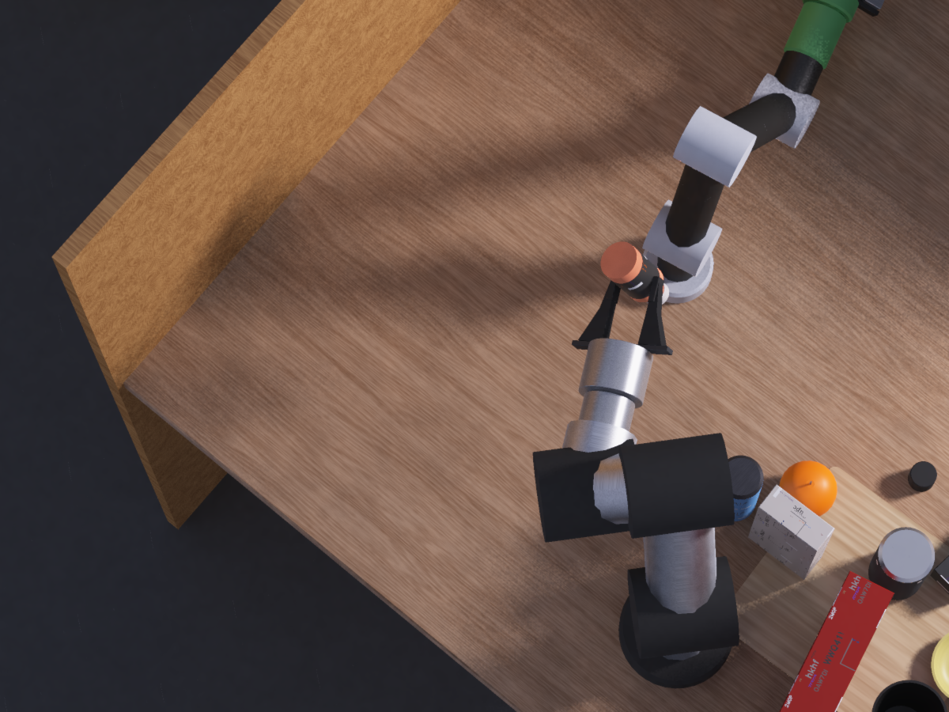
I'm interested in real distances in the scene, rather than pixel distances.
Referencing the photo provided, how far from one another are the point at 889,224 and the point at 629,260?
47.4 centimetres

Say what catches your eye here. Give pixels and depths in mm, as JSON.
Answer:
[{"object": "box", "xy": [790, 532], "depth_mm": 4104}, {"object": "cylinder", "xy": [922, 476], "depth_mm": 4270}]

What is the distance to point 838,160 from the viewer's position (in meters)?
4.398

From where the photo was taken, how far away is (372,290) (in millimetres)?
4360

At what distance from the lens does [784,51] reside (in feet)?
14.293

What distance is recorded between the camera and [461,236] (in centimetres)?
437.6

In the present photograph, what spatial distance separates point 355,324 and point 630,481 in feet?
1.887

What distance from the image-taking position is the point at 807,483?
13.878 ft

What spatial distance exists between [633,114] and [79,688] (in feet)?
4.213

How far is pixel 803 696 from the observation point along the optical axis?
3944 millimetres

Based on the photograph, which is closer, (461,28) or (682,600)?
(682,600)

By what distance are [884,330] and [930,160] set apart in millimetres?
224

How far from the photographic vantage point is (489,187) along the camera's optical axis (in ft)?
14.409

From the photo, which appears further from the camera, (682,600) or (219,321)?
(219,321)

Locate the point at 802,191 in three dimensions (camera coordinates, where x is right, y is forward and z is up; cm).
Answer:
(40.3, 438.8, 20.3)

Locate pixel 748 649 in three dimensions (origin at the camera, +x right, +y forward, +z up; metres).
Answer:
(0.326, 4.248, -0.350)

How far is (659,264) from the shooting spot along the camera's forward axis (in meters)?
4.312

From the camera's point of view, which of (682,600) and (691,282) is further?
(691,282)
